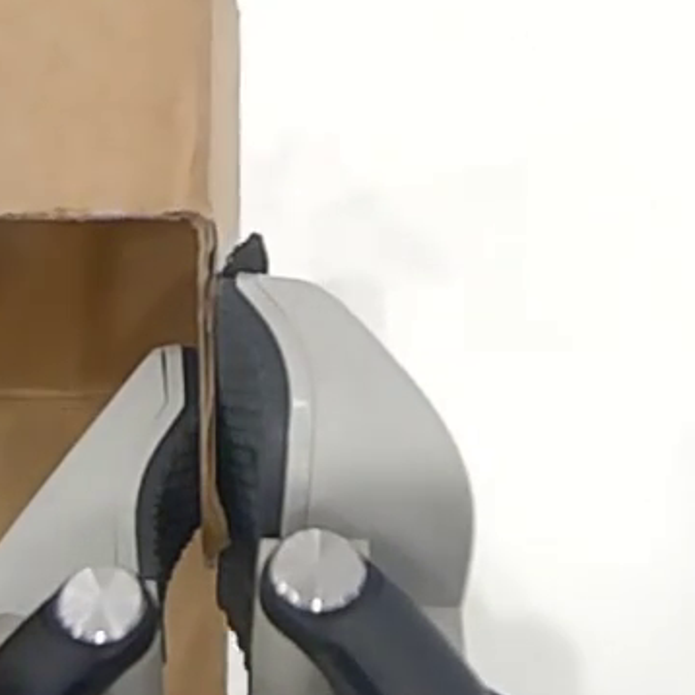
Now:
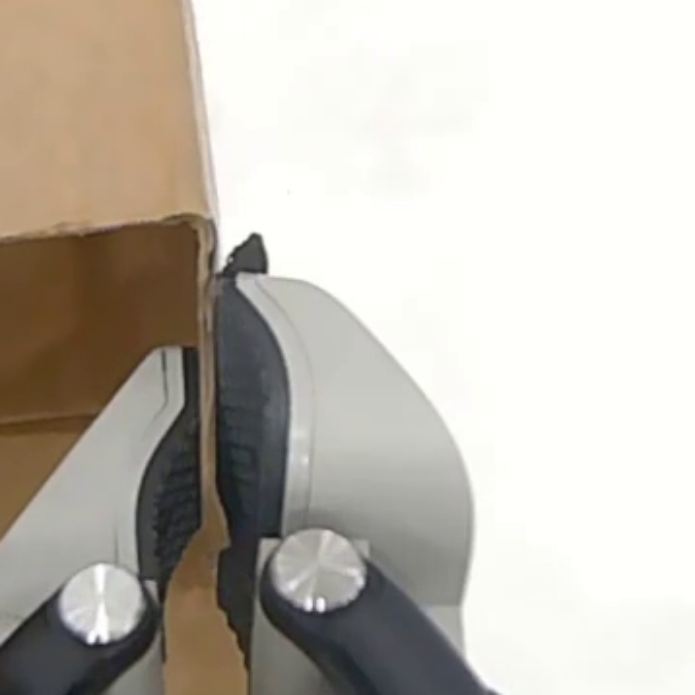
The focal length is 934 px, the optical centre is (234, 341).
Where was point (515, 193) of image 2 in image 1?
[521, 9]
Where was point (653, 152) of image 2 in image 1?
out of view
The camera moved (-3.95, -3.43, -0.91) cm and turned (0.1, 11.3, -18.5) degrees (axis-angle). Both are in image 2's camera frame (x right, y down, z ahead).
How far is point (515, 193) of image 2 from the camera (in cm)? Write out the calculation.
Same point in image 1: (521, 9)
Lens distortion: too large to triangulate
Estimated depth ~ 36.9 cm
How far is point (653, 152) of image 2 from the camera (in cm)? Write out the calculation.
Same point in image 1: out of view, so can't triangulate
Estimated depth ~ 37.1 cm
